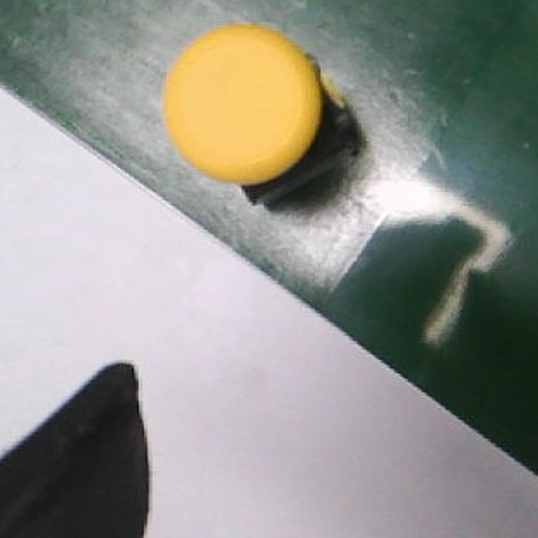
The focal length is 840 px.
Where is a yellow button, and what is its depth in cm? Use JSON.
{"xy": [244, 93], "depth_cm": 18.2}
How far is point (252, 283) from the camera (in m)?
0.321
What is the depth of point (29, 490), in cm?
8.1
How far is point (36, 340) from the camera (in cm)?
32.2
